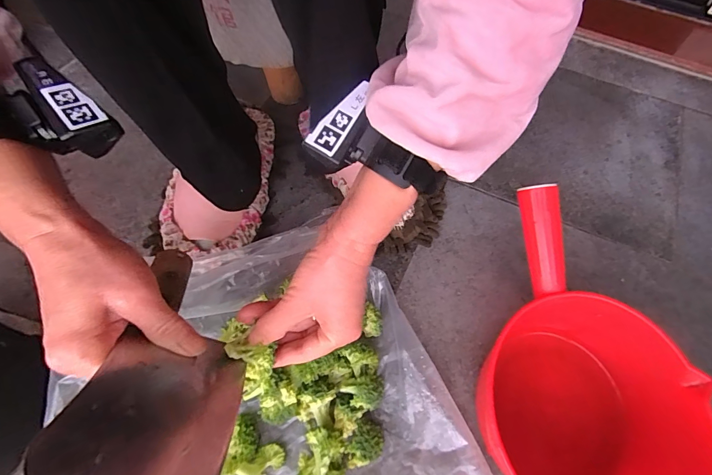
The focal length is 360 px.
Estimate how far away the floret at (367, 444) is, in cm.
33.5
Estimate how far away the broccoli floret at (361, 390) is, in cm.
34.7
